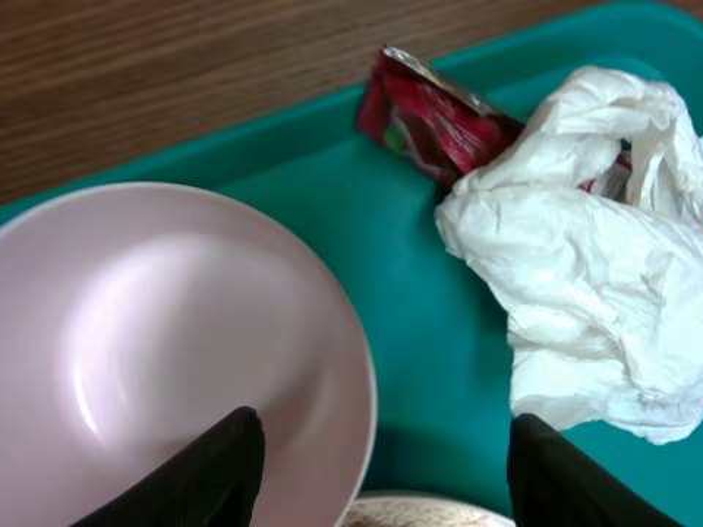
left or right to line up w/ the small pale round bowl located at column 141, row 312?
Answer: Left.
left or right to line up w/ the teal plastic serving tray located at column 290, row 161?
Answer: Left.
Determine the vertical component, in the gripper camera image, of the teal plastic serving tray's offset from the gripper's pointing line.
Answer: Up by 2.9 cm.
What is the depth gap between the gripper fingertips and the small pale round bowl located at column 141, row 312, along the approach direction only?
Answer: 6.6 cm.
